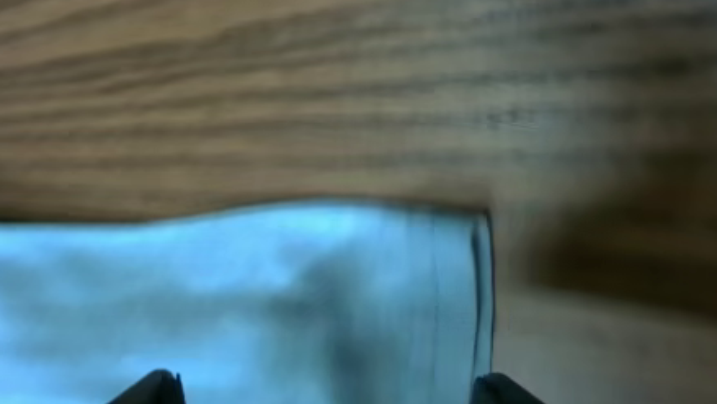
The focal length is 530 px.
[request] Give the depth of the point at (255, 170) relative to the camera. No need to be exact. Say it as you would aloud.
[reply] fourteen centimetres
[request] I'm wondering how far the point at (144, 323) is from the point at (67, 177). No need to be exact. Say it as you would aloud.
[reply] six centimetres
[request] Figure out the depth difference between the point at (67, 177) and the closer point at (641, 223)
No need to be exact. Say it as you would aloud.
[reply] six centimetres
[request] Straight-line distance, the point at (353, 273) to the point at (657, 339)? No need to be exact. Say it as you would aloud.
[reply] seven centimetres
